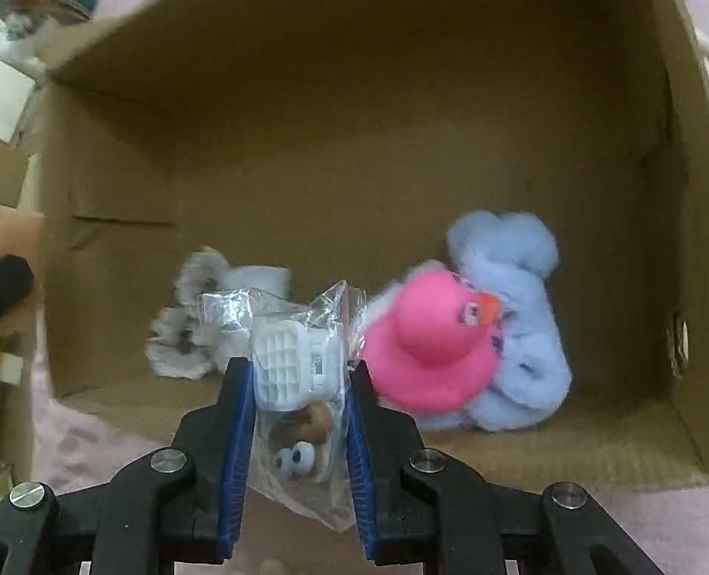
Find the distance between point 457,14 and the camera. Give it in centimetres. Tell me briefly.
Point 457,14 sits 18.7 centimetres from the camera.
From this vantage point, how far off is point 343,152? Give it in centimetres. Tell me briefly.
The camera is separated from point 343,152 by 23.6 centimetres.
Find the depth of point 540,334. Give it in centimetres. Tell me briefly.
The camera is separated from point 540,334 by 15.1 centimetres.
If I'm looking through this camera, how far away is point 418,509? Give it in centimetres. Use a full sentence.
The distance from the camera to point 418,509 comes out to 7.3 centimetres.
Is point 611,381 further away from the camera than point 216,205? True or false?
False
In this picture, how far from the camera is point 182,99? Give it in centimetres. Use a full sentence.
The estimated depth of point 182,99 from the camera is 26.3 centimetres.
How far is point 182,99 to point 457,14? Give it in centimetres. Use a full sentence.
Measured in 3D, the distance from point 182,99 to point 457,14 is 17.6 centimetres.
